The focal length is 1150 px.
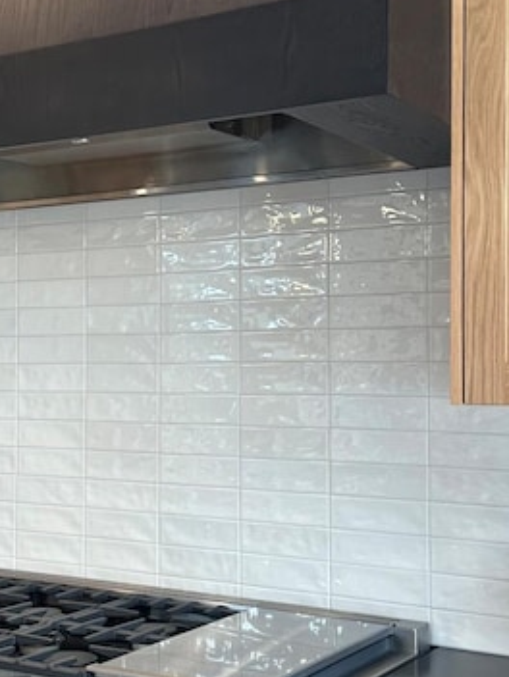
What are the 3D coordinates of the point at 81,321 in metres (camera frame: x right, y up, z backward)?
(-0.38, 0.04, -2.49)

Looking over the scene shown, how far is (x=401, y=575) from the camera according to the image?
2.12m

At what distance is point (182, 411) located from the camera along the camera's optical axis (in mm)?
2359

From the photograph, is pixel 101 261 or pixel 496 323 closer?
pixel 496 323

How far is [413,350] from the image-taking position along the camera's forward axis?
6.93 feet

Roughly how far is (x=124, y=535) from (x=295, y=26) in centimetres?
124

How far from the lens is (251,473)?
228 cm

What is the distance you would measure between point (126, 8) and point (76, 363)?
96cm

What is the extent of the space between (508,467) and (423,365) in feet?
0.76

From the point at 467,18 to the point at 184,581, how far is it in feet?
4.07

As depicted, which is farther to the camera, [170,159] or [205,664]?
[170,159]

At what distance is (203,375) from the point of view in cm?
233

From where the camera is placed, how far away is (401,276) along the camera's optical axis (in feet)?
6.98

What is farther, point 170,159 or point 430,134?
point 170,159

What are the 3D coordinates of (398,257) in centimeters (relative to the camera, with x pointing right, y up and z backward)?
(26, 15, -213)

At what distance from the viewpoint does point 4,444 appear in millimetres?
2598

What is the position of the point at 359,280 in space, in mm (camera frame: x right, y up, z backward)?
(193, 108, -2168)

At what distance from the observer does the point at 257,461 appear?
2270 millimetres

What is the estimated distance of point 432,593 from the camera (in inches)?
82.6

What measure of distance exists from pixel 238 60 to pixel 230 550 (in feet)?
3.47

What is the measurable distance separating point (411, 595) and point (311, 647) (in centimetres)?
30
